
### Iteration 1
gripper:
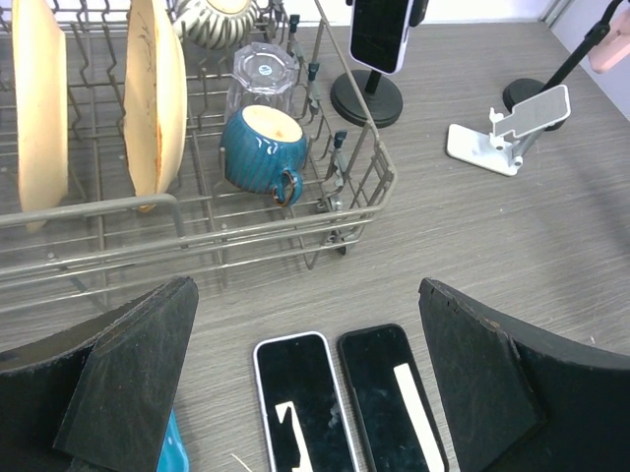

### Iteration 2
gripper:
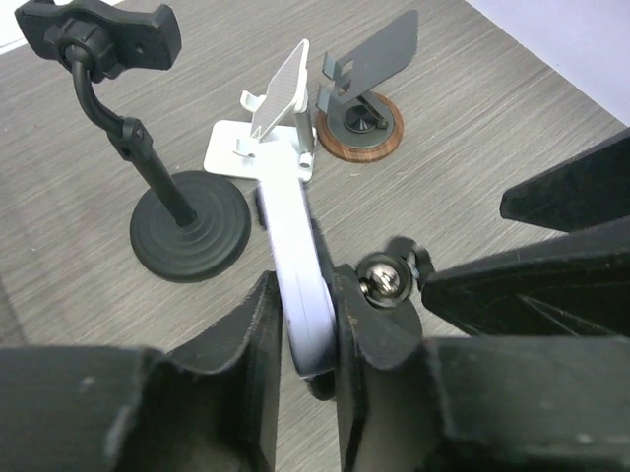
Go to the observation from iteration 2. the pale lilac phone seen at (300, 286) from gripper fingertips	0.05 m
